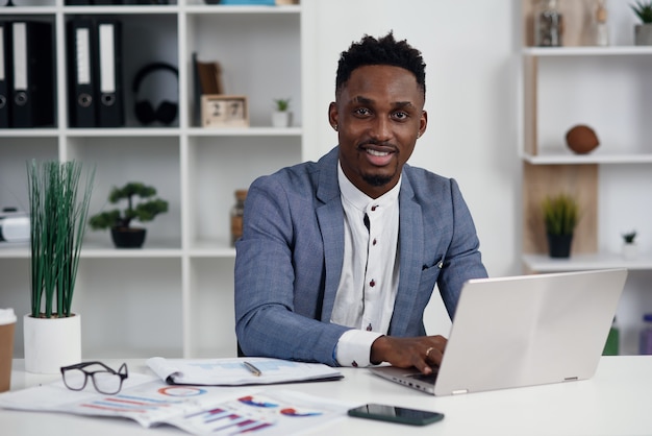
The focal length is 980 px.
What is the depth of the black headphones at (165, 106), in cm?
360.7
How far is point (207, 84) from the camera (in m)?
3.545
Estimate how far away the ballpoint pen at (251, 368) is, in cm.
164.1
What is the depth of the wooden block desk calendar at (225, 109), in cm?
351.6
